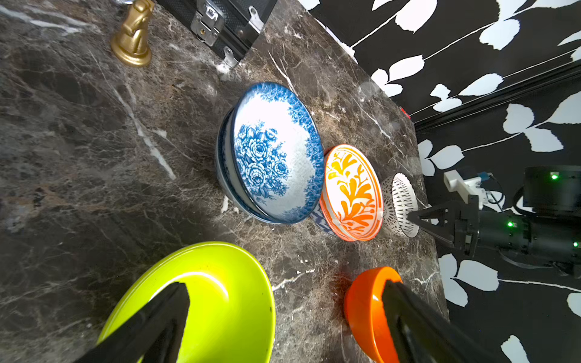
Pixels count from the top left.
Sighting down the gripper, is the lime bowl near (239, 315) within 0.04 metres of that line? Return JSON.
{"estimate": false}
How much more forward travel do the fingers need to be level with the lime bowl near (239, 315) (m)? Return JSON.
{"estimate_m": 0.045}
